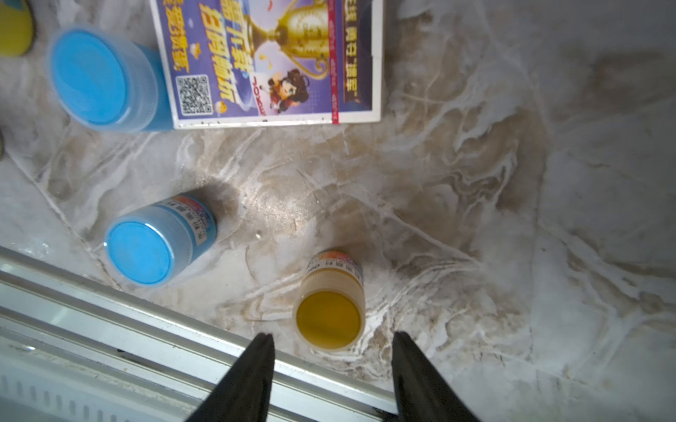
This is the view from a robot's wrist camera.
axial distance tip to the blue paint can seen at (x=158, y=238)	2.4 cm.
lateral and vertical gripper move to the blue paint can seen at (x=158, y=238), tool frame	7.7 cm to the left and 3.1 cm up.
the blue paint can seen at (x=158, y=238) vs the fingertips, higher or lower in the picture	Higher.
